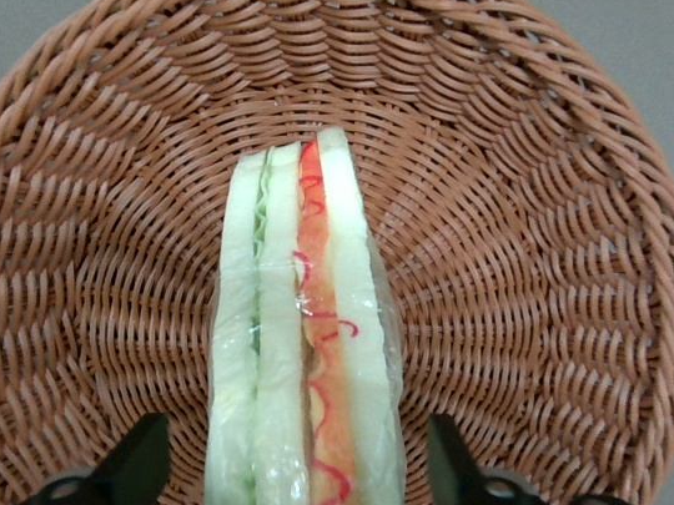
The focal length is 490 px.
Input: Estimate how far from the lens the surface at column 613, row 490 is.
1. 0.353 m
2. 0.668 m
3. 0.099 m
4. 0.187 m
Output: 4.
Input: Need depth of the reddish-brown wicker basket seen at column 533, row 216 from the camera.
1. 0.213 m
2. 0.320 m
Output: 1.
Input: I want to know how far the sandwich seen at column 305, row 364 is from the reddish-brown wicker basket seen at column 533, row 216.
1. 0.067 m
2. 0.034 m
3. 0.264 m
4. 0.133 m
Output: 4.
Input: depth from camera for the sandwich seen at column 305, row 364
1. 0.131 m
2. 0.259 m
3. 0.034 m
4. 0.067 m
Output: 1.
